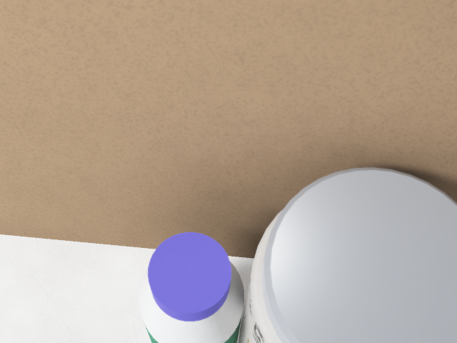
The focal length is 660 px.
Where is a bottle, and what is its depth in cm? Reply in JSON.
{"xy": [191, 292], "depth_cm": 23.5}
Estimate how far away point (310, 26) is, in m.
0.175
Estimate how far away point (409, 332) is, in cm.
20.7
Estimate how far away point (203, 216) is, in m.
0.304
